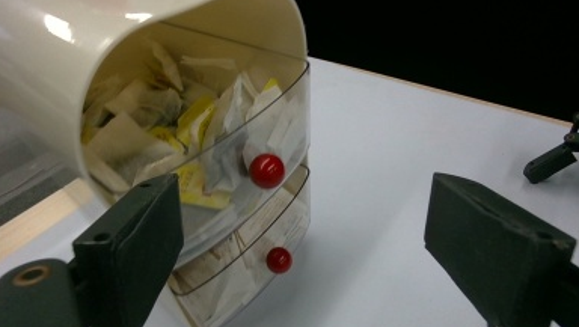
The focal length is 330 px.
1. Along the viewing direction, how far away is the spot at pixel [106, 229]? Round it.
7 centimeters
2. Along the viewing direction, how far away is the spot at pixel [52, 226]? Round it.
32 centimeters
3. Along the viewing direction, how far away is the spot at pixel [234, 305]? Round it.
22 centimeters
